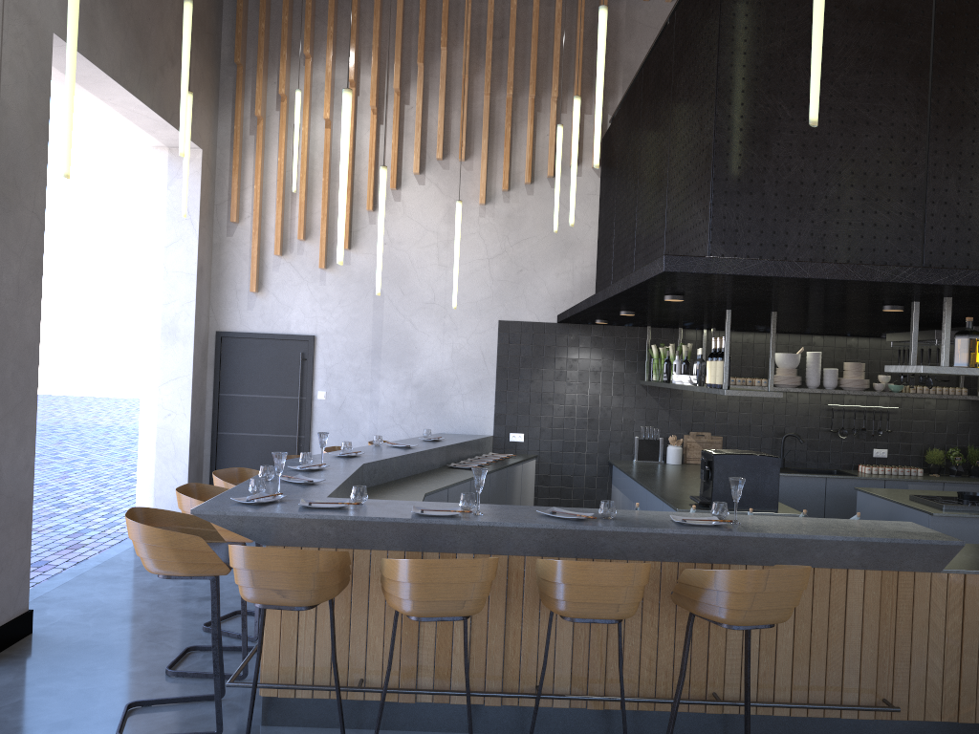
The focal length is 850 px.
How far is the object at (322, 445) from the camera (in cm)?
576.7
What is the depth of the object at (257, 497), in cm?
429.7
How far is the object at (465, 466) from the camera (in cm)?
744.3
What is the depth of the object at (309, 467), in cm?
558.8
